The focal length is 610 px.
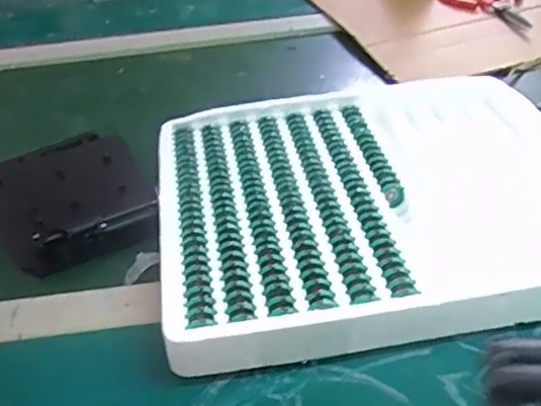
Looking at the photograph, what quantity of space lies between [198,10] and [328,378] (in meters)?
0.63

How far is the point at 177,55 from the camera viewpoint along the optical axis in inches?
30.27

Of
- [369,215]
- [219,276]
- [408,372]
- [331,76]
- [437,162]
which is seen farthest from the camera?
[331,76]

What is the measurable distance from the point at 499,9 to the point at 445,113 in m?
0.26

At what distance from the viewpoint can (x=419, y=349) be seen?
1.202 ft

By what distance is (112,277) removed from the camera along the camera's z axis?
0.44 metres

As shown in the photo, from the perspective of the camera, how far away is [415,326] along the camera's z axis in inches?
14.01

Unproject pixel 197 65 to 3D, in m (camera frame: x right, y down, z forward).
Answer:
(-0.087, -0.162, 0.746)

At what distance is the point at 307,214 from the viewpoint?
0.45m

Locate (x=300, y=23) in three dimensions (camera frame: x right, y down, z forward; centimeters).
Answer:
(3.8, -22.5, 79.8)

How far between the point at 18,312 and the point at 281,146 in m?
0.25

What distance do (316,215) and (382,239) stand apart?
5.5 cm

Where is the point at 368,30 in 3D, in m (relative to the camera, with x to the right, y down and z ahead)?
(0.115, -0.201, 0.741)

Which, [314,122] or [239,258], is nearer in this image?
[239,258]

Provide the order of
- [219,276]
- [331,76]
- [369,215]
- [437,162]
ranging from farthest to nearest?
[331,76]
[437,162]
[369,215]
[219,276]

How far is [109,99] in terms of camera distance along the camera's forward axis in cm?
69.2

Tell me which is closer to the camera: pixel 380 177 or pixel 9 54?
pixel 380 177

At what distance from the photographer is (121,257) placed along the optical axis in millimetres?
461

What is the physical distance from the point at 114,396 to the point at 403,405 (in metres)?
0.17

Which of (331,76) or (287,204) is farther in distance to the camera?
(331,76)

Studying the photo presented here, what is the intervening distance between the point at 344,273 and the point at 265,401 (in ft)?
0.31

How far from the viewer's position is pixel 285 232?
429 millimetres

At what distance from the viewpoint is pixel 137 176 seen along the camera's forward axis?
1.755 ft
